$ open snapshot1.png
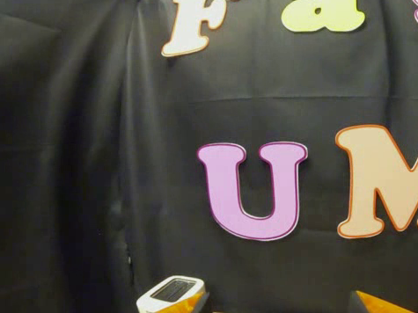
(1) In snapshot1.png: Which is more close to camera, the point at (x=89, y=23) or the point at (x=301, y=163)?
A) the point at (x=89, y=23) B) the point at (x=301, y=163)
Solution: B
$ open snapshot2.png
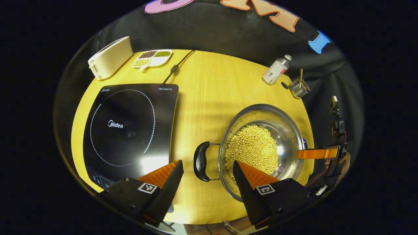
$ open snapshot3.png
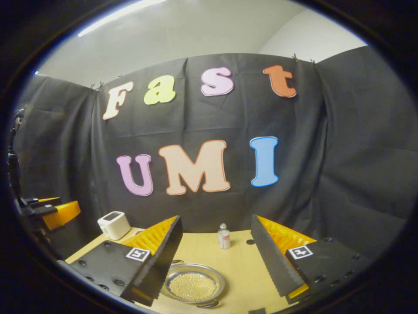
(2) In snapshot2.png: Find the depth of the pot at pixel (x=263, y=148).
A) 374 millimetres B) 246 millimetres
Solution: B
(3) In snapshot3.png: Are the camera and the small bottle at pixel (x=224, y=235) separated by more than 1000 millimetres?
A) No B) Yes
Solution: A
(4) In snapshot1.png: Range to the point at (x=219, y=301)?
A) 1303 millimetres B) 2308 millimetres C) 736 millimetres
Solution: C
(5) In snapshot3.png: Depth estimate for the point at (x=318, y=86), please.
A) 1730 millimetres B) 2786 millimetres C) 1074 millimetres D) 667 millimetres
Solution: D
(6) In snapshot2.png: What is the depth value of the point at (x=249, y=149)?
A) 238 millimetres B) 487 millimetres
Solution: A
